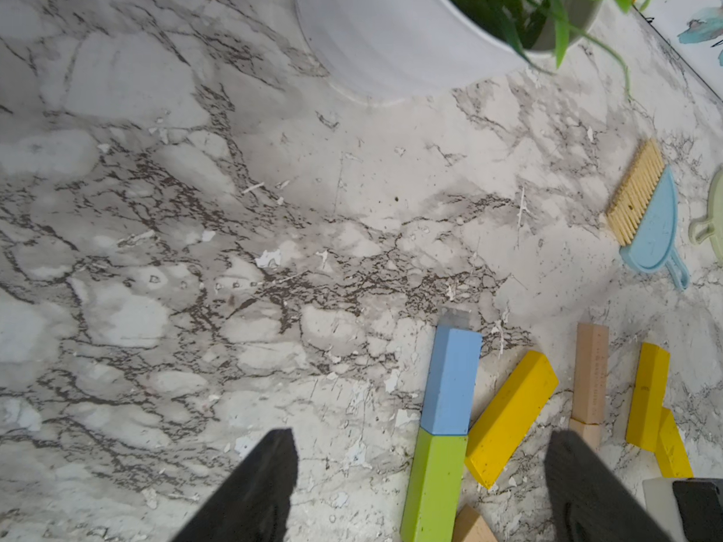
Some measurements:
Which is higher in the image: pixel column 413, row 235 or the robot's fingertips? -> pixel column 413, row 235
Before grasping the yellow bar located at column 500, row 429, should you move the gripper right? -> yes
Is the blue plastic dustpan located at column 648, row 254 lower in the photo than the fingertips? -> no
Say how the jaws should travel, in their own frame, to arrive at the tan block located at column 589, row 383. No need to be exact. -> right by 6 inches, down by 7 inches, forward by 7 inches
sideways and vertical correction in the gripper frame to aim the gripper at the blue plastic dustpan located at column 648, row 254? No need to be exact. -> right by 9 inches, down by 5 inches
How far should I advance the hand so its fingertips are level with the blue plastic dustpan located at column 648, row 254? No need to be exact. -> about 11 inches
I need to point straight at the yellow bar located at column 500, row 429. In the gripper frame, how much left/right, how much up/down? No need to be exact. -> right by 2 inches, down by 6 inches
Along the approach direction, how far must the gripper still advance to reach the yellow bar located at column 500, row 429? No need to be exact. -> about 5 inches
